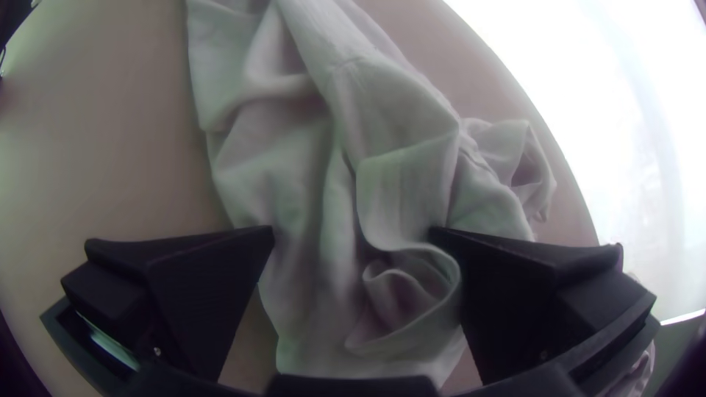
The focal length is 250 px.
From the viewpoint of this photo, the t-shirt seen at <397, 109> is 10 cm away.
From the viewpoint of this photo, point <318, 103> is 11 cm away.
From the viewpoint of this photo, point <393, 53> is 16 cm away.
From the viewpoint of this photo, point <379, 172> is 9 cm away.
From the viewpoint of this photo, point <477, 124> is 13 cm away.
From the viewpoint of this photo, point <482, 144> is 12 cm away.
